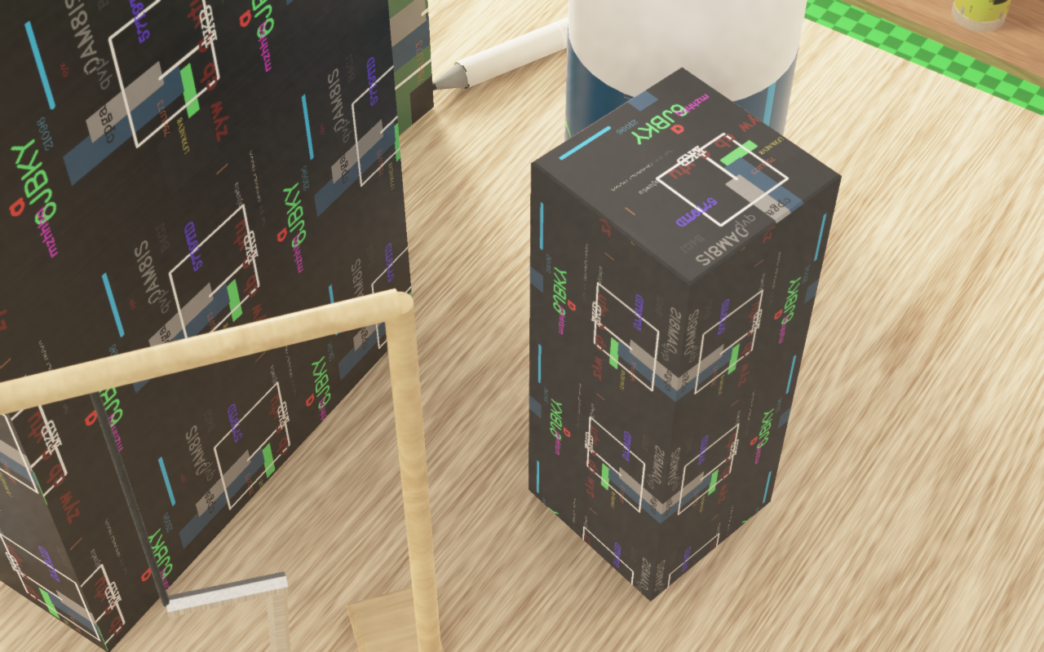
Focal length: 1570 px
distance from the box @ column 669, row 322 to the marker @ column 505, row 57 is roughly thirty-five centimetres
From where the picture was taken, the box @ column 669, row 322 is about forty-nine centimetres away.
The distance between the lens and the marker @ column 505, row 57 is eighty-one centimetres.
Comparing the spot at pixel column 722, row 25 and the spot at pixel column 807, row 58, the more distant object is the spot at pixel column 807, row 58.
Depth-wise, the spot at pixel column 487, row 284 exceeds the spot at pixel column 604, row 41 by sixteen centimetres.
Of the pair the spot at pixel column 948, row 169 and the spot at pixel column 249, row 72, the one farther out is the spot at pixel column 948, row 169.
